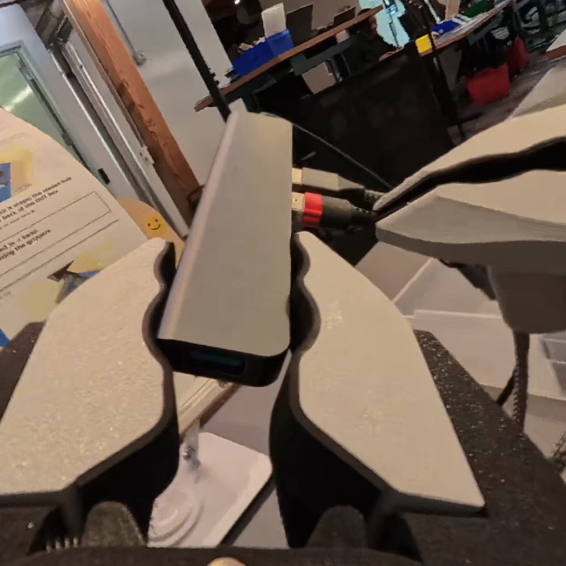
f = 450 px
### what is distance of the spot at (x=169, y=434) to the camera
73 millimeters

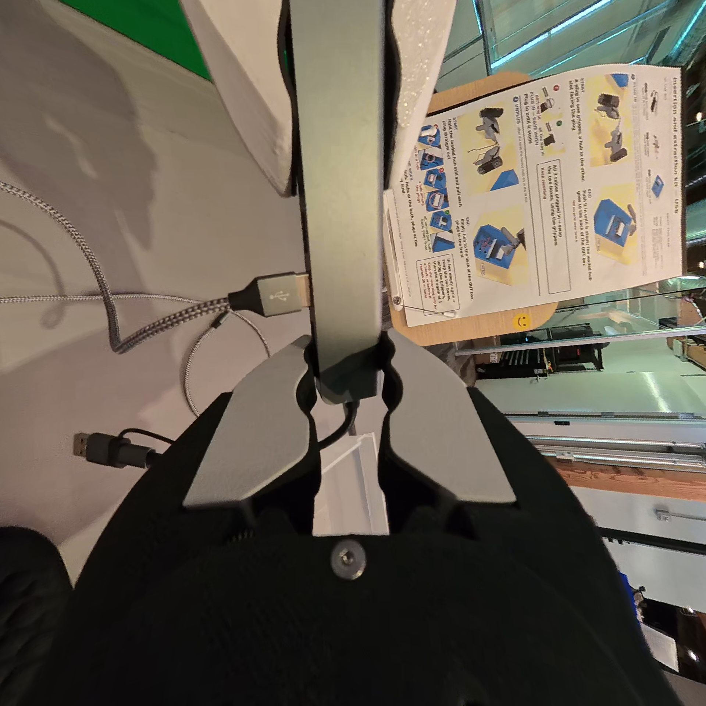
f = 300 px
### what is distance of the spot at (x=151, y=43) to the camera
301 millimeters

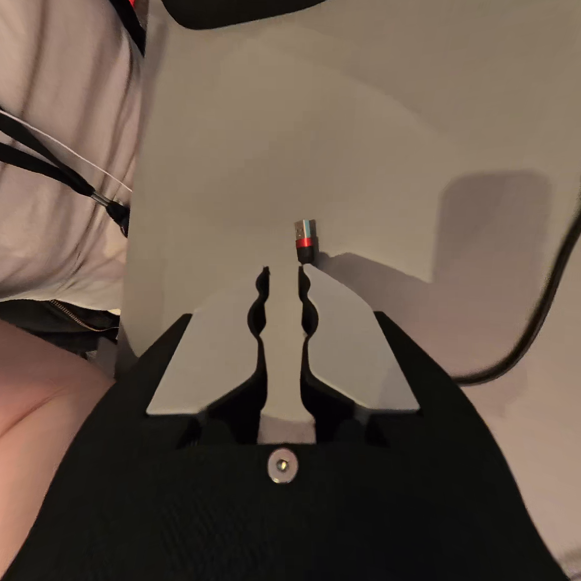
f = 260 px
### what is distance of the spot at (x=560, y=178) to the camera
130 millimeters

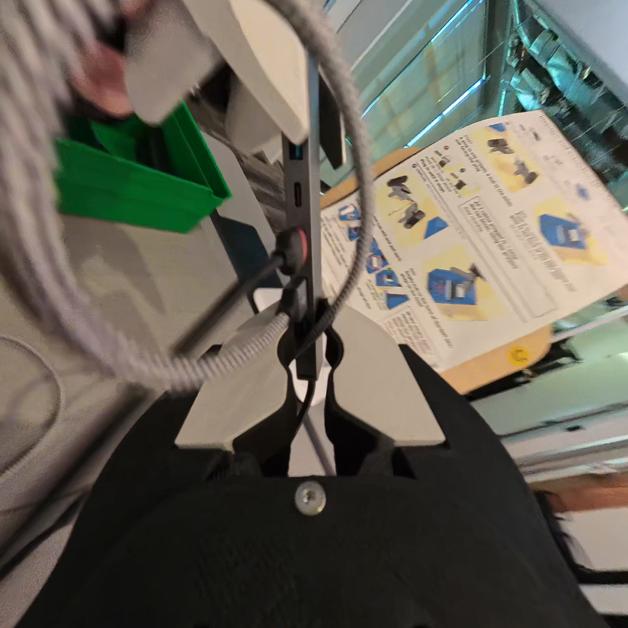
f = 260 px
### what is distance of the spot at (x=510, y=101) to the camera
3810 millimeters

